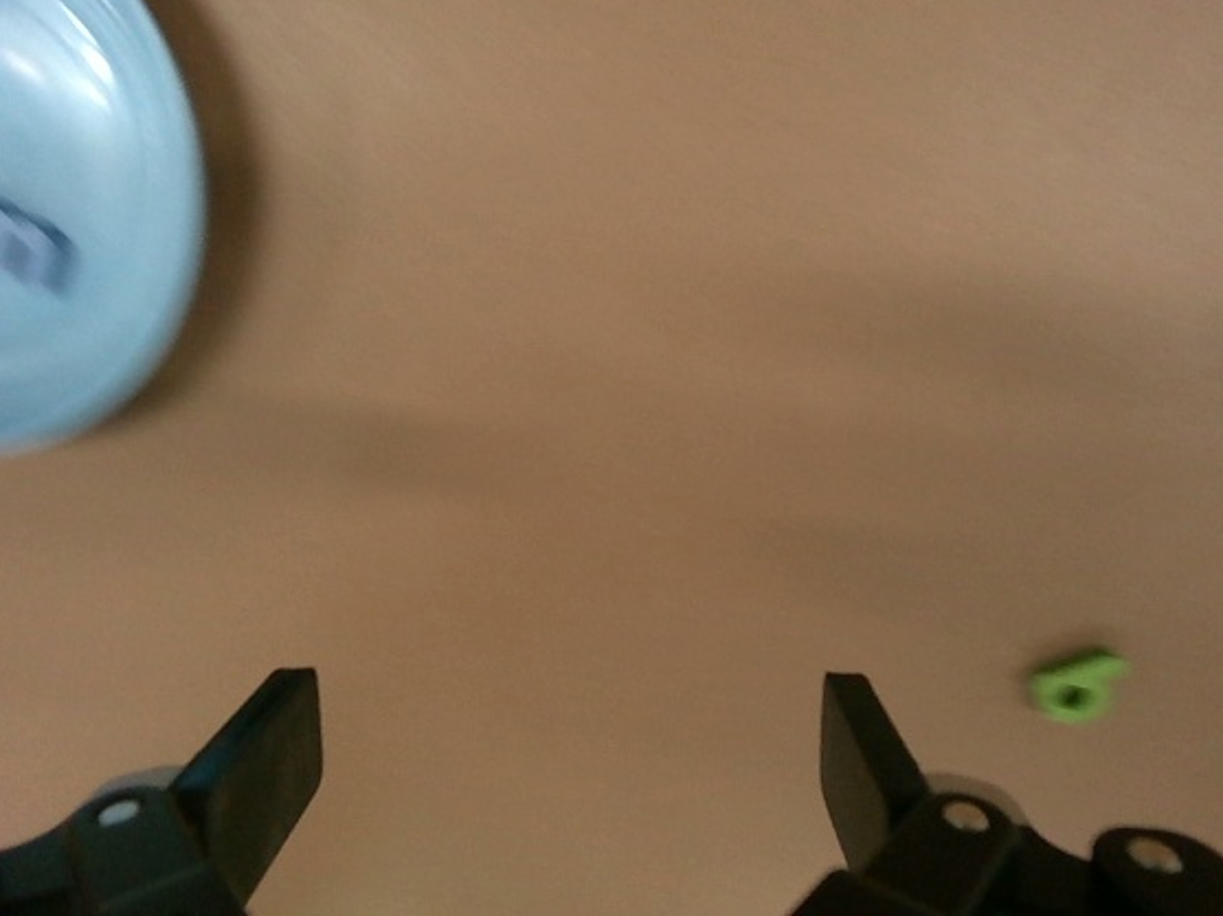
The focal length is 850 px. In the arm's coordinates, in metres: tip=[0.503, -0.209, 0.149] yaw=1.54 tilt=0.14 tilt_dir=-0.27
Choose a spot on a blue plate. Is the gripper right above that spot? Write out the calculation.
Blue plate: pixel (58, 152)
Going straight down, the gripper lands at: (610, 470)
Offset right in the picture ≈ -0.188 m
Offset up in the picture ≈ 0.117 m
Picture right, in the arm's axes = (cos(yaw), sin(yaw)) = (cos(1.54), sin(1.54)) = (0.031, 1.000)
Picture up, in the arm's axes = (-sin(yaw), cos(yaw)) = (-1.000, 0.031)
Move = offset right × picture right + offset up × picture up = -0.188 × (0.031, 1.000) + 0.117 × (-1.000, 0.031) = (-0.123, -0.184) m
Goal = tip + move = (0.503, -0.209) + (-0.123, -0.184) = (0.380, -0.393) m
Distance to move = √((-0.123)² + (-0.184)²) = 0.221 m
Lined up (within 0.02 m)? 0.221 ≥ 0.02, so no
